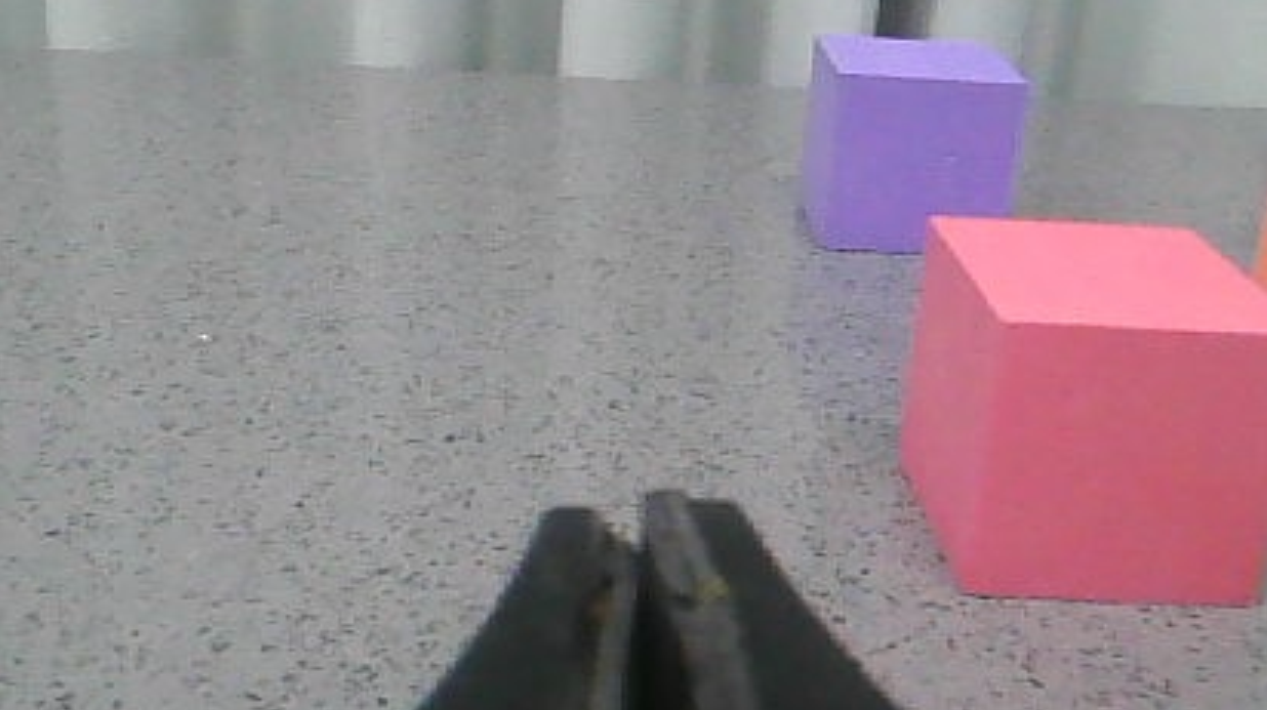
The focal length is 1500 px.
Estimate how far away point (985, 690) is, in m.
0.28
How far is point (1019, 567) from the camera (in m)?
0.30
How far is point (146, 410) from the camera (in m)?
0.36
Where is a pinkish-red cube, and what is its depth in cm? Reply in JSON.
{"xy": [1105, 376], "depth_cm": 28.8}
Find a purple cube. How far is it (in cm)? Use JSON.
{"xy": [914, 121], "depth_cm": 48.1}
